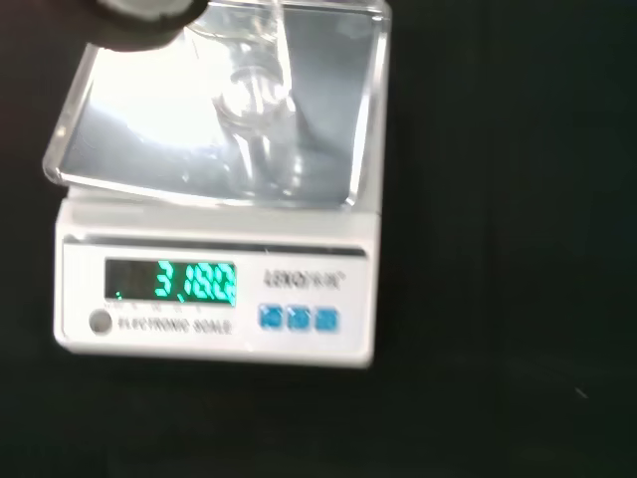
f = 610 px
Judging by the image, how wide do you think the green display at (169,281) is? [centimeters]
Around 2.3 centimeters, I'd say.
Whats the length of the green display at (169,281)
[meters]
around 0.077 meters
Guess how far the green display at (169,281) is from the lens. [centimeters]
Its depth is about 36.3 centimeters.
